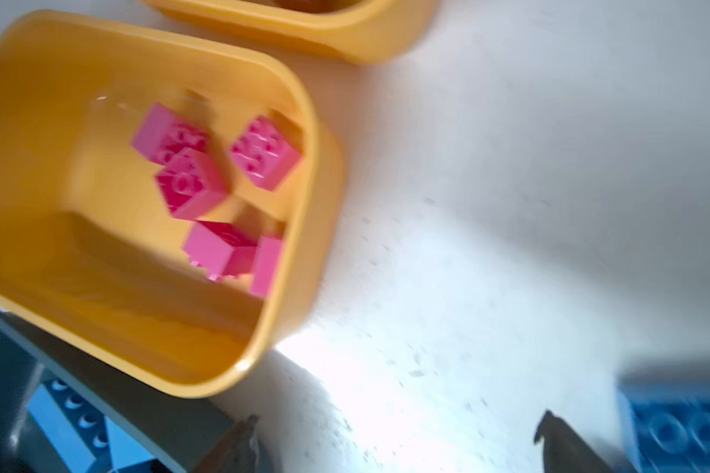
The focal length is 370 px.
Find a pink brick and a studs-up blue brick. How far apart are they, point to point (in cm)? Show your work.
Pink brick: at (263, 154), depth ≈ 22.6 cm
Studs-up blue brick: at (698, 428), depth ≈ 16.6 cm
Offset across the image ≈ 25.4 cm
Depth offset = 22.6 - 16.6 = 6.0 cm
Distance = √(offset across the image² + depth offset²) = √(25.4² + 6.0²) = 26.1 cm
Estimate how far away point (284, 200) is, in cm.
24.2
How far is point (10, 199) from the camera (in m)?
0.255
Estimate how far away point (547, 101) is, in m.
0.210
